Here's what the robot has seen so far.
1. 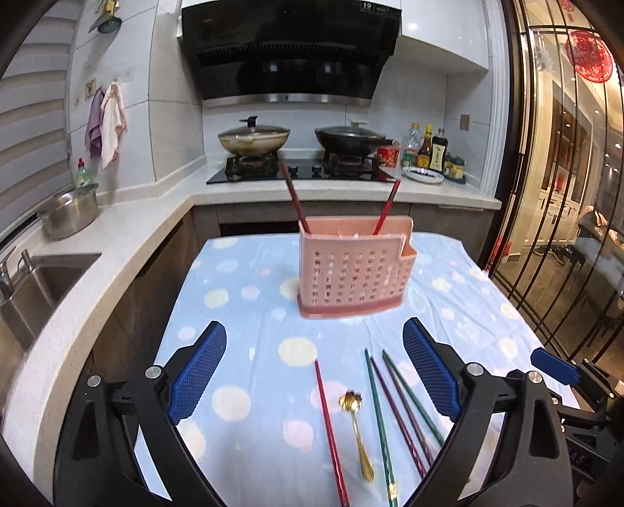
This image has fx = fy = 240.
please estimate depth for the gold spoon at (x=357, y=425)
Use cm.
22.6
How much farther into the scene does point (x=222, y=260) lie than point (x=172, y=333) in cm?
17.8
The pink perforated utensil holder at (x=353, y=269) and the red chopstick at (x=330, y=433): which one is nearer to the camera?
red chopstick
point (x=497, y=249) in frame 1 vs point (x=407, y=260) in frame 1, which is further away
point (x=497, y=249) in frame 1
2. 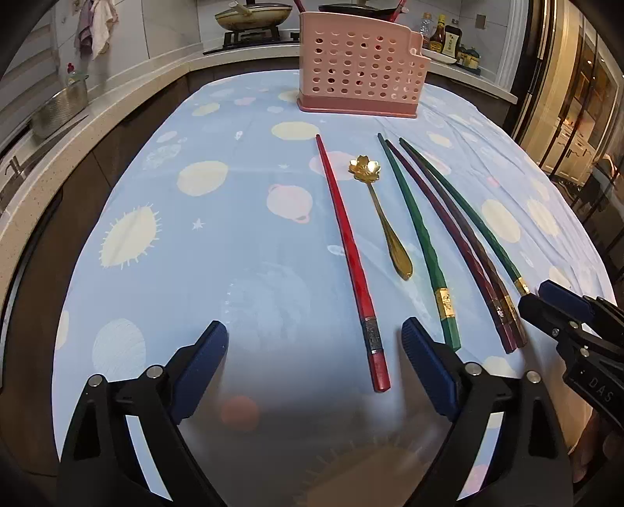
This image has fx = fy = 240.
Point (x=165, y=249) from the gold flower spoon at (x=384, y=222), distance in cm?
16.0
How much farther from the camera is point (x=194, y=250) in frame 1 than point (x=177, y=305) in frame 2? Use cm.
67.8
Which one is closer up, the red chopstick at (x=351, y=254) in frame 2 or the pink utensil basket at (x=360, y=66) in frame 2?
red chopstick
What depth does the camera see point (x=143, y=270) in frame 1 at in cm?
44.5
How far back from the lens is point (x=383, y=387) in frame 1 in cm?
26.8
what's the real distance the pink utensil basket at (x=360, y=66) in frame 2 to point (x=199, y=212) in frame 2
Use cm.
26.8
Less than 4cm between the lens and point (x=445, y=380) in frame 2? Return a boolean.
false
